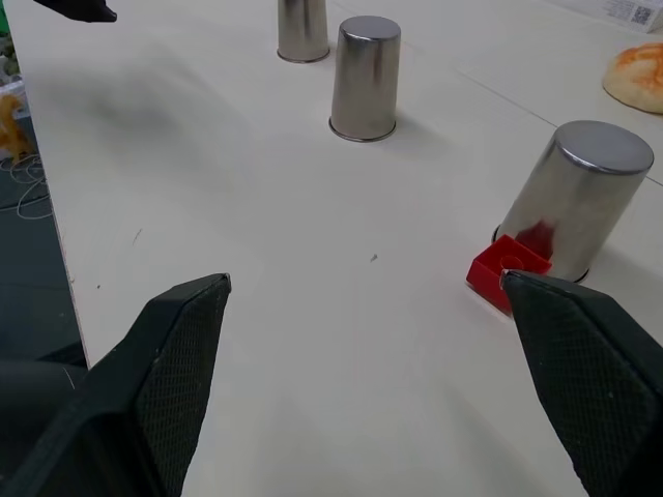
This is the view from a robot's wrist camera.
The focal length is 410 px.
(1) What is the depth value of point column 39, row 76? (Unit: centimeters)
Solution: ~40.8 cm
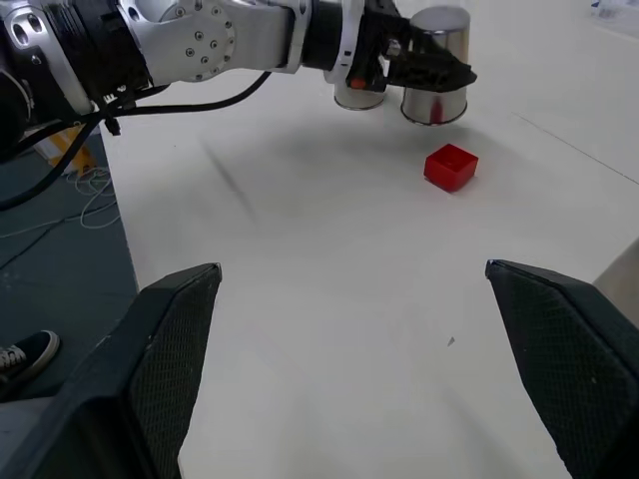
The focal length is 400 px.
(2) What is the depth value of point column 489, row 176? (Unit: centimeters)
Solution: ~34.0 cm
